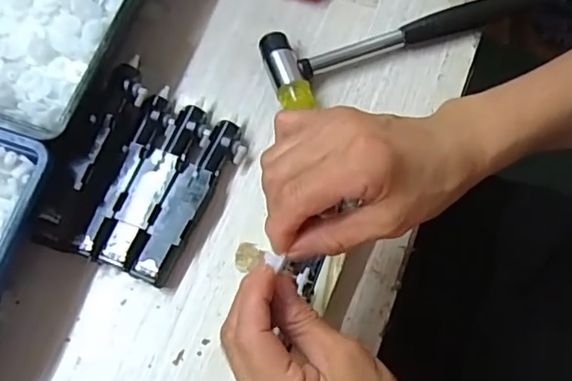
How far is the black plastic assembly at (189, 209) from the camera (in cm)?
36.9
